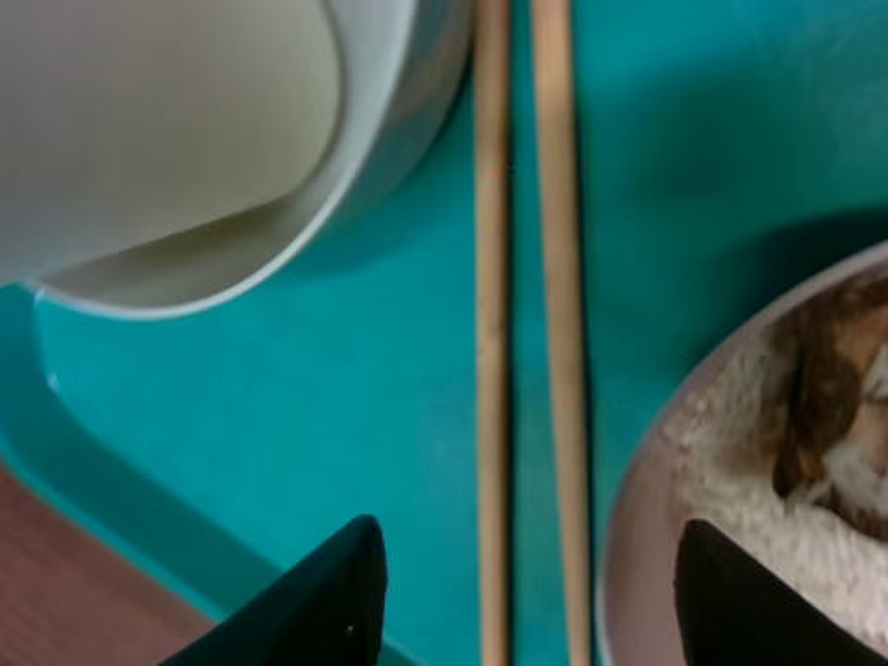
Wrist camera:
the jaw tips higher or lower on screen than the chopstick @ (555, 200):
lower
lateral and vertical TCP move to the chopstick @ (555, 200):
right 1 cm and up 4 cm
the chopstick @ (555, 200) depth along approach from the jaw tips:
5 cm
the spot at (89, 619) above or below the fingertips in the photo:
below
